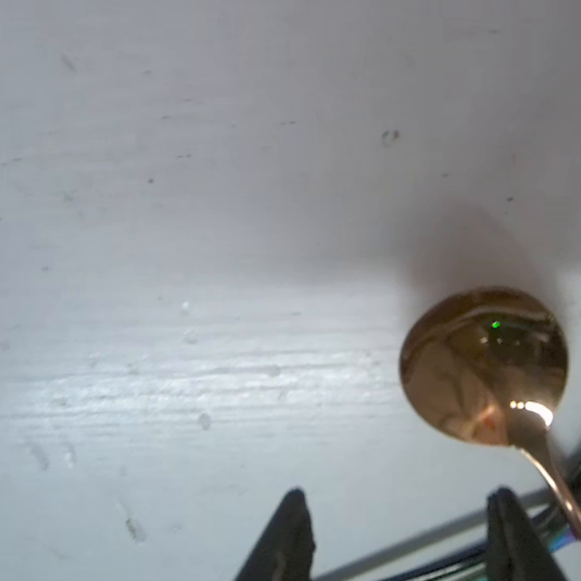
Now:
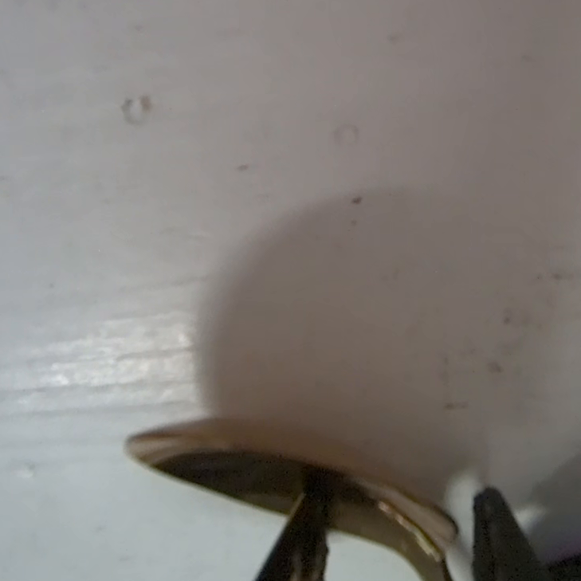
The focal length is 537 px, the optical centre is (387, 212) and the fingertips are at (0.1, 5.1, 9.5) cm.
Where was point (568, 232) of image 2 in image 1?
out of view
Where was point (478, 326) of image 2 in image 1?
[577, 285]
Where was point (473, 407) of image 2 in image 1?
[570, 343]
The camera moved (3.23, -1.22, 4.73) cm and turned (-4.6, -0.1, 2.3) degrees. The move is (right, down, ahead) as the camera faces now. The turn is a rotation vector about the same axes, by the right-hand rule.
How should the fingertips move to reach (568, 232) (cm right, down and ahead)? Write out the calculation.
Match in image 1: out of view, so can't triangulate
Estimated depth ≈ 7.8 cm
Right of the camera = (x − centre x) × depth ÷ focal length = (568 − 387) × 7.8 ÷ 537 = 2.6 cm
Down from the camera = (y − centre y) × depth ÷ focal length = (232 − 212) × 7.8 ÷ 537 = 0.3 cm
Offset = (right, down, depth) − fingertips = (2.6, 0.3, 7.8) − (0.1, 5.1, 9.5) = (2.5, -4.8, -1.7) cm
If I closed now, would that point be between the fingertips? no
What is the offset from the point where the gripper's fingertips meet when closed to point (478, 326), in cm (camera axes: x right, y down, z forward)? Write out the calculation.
Match in image 1: (577, 285)
Lens distortion: small
Without the rotation = (577, 285) rotated by (4.6, 0.1, -2.3) degrees = (579, 234)
Parallax in x = 579 − 478 = 101 px
Pixels from centre = 579 − 387 = 192 px
Depth = (focal length × move right − pixels from centre × move ahead) ÷ parallax = (537 × 3.23 − 192 × 4.73) ÷ 101 = (1734.51 − 908.16) ÷ 101 = 826.35 ÷ 101 = 8.2 cm
Right of the camera = (x − centre x) × depth ÷ focal length = (478 − 387) × 8.2 ÷ 537 = 1.4 cm
Down from the camera = (y − centre y) × depth ÷ focal length = (326 − 212) × 8.2 ÷ 537 = 1.7 cm
Offset = (right, down, depth) − fingertips = (1.4, 1.7, 8.2) − (0.1, 5.1, 9.5) = (1.3, -3.4, -1.3) cm
If I closed now, would that point be between the fingertips? no
